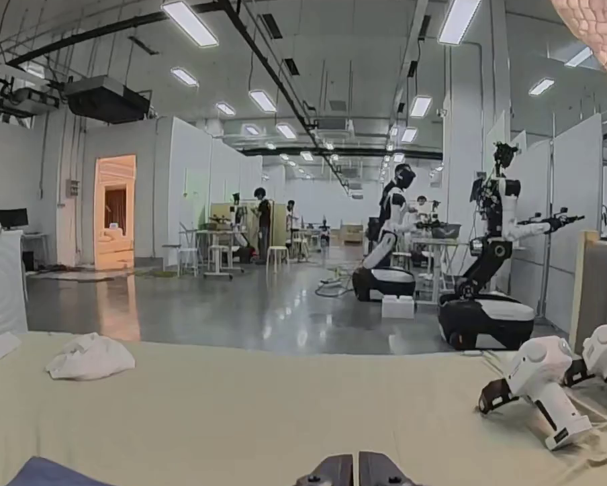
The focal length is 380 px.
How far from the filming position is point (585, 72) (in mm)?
5673

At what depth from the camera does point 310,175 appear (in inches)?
296.11

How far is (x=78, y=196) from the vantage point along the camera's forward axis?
279.77 inches

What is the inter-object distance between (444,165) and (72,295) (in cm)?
585.3

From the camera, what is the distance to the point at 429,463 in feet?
1.640

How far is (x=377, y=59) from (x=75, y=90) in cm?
564.0

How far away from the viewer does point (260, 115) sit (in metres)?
7.905

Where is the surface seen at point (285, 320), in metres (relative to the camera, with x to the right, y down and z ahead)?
(-0.172, 0.711, 3.483)

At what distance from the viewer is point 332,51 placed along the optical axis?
6.936 m

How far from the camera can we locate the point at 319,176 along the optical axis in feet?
24.592

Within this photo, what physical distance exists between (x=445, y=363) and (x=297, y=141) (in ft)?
24.174

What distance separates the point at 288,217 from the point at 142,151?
3220 millimetres

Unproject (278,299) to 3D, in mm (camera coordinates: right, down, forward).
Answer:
(-289, 649, 4384)

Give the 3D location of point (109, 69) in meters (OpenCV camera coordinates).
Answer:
(-3.857, -3.441, 6.538)

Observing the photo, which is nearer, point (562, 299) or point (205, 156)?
point (562, 299)

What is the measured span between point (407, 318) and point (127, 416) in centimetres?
305.1

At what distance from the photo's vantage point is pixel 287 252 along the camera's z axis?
709.9 cm

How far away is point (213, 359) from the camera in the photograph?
101.1 cm

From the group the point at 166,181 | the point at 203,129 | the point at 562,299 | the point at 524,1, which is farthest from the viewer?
the point at 203,129

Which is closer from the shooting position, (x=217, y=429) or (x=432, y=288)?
(x=217, y=429)

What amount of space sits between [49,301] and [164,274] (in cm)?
204.8

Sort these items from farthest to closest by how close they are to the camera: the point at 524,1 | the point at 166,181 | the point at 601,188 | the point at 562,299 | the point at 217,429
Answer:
the point at 166,181, the point at 524,1, the point at 562,299, the point at 601,188, the point at 217,429

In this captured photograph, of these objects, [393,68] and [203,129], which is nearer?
[393,68]
